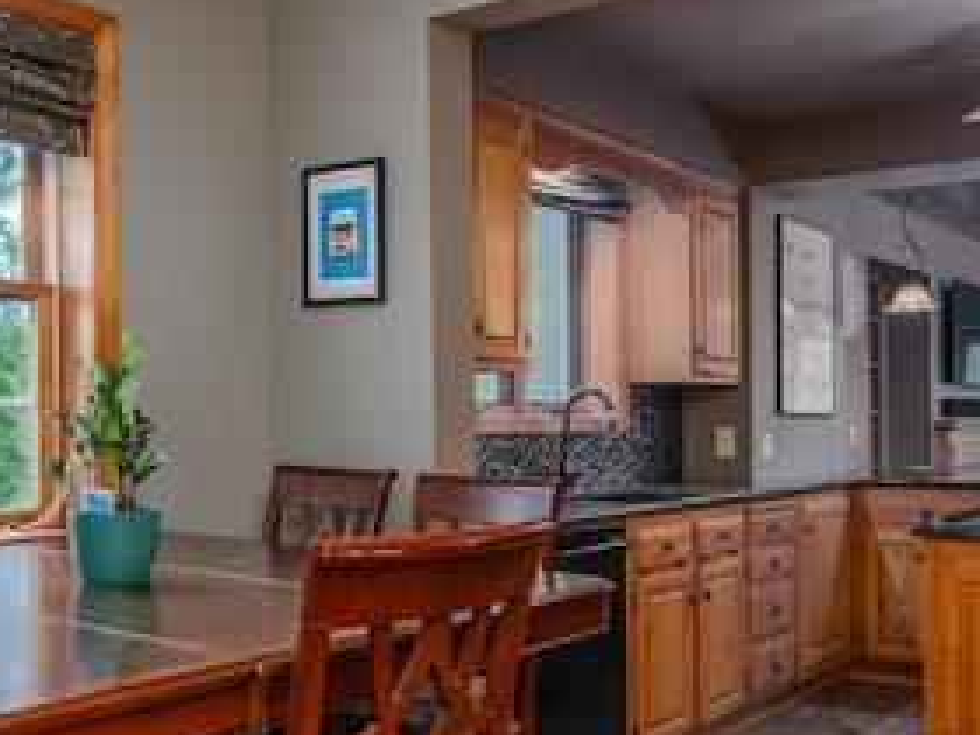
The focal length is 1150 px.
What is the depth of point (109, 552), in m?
2.145
